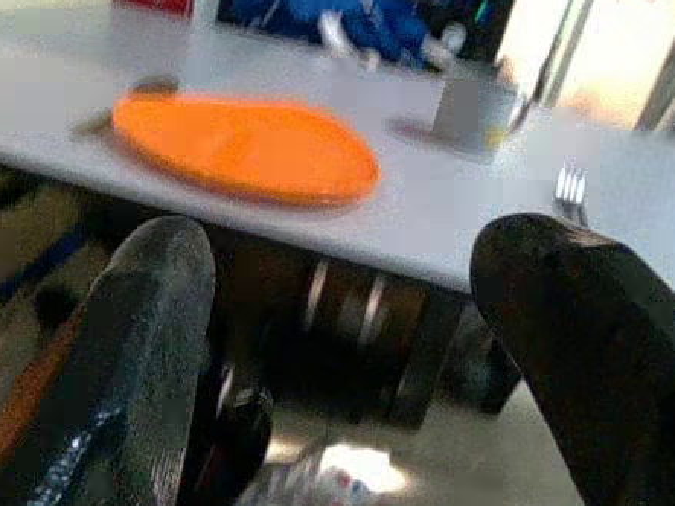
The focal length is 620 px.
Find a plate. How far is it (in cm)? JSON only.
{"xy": [244, 142], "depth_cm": 52.4}
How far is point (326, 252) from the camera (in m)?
0.401
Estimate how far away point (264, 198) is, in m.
0.431
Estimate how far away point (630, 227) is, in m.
0.552
